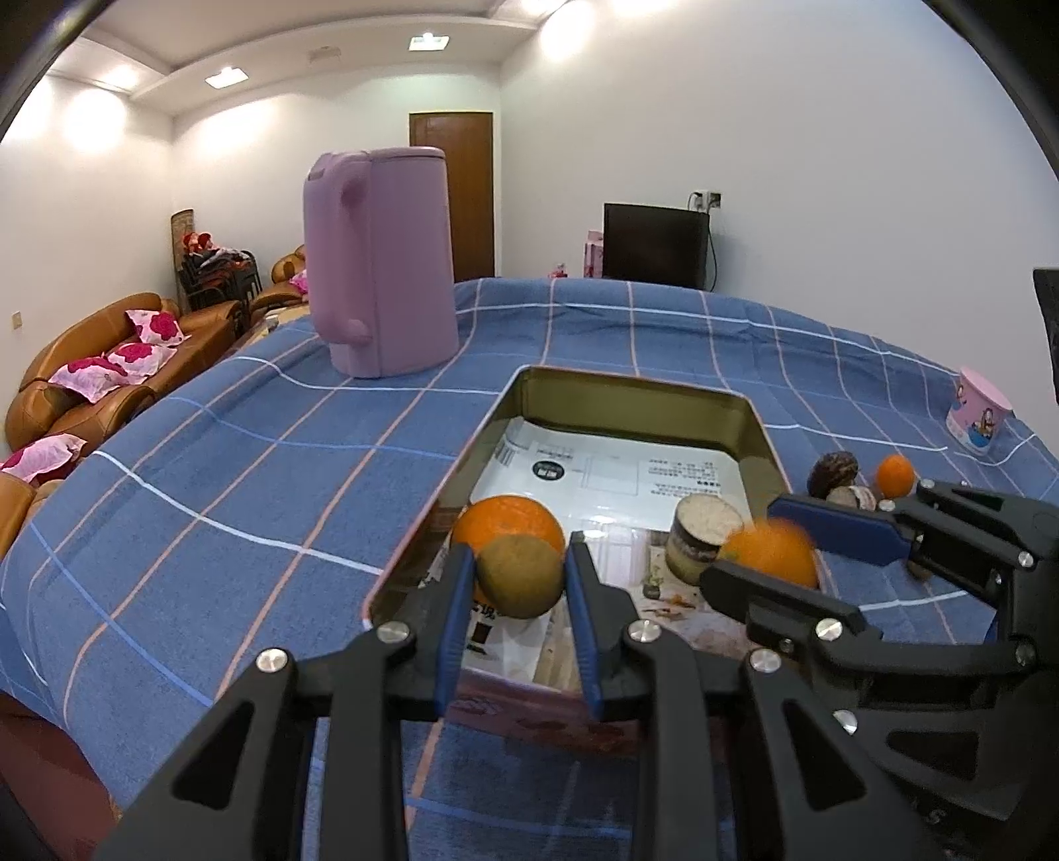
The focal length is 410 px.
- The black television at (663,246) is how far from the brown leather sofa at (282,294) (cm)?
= 282
